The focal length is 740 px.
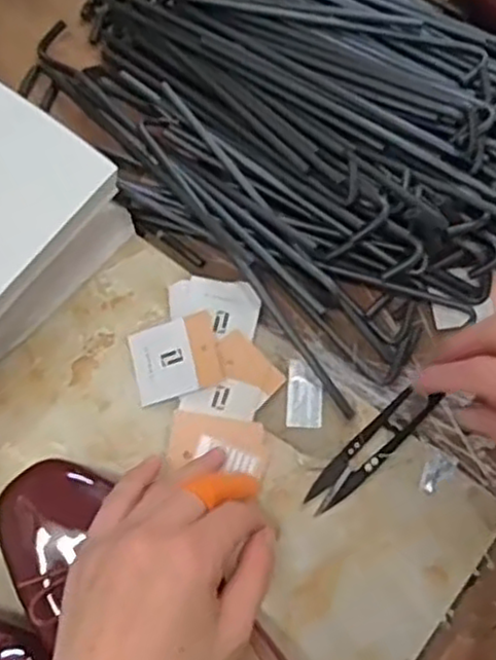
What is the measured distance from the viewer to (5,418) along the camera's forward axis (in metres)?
0.424

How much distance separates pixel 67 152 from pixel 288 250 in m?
0.134

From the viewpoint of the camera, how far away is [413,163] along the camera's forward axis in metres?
0.432

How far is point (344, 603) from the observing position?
39.7cm

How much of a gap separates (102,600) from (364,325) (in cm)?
21.7

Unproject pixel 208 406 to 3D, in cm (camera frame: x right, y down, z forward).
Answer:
(-2.2, 4.4, 41.7)

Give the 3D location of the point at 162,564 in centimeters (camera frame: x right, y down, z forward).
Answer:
(-3.5, 9.7, 30.3)

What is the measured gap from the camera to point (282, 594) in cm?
39.7

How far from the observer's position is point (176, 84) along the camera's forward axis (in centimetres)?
47.3

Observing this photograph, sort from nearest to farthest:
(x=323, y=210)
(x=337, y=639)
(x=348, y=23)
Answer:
1. (x=337, y=639)
2. (x=323, y=210)
3. (x=348, y=23)

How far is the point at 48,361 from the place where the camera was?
43.3cm

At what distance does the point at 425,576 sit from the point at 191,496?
146 millimetres

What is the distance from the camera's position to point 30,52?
1.637 feet

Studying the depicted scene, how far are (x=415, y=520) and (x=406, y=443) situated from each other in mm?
43

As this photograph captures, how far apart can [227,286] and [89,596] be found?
19.4 cm

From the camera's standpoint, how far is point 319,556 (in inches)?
15.86

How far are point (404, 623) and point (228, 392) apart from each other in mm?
158

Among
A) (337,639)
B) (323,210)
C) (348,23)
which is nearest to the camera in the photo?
(337,639)

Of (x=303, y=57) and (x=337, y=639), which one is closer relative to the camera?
(x=337, y=639)

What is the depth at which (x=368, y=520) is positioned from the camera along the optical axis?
408 millimetres

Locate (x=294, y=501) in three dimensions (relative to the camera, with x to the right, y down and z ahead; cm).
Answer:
(2.6, 9.6, 41.0)

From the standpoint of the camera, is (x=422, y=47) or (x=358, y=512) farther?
(x=422, y=47)

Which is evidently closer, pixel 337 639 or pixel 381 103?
pixel 337 639
